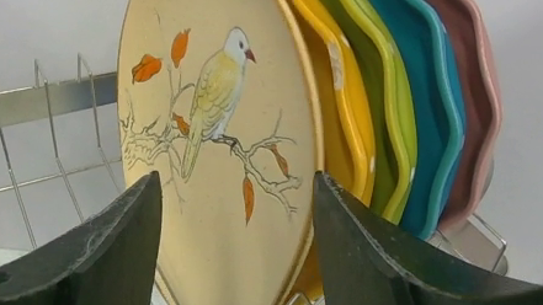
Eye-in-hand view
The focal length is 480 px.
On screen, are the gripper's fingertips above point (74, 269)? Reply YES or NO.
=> YES.
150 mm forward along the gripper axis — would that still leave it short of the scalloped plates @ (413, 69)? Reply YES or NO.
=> NO
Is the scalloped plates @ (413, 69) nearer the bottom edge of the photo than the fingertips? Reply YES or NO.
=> NO.
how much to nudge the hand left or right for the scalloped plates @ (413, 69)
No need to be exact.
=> About 8 cm right, I think.
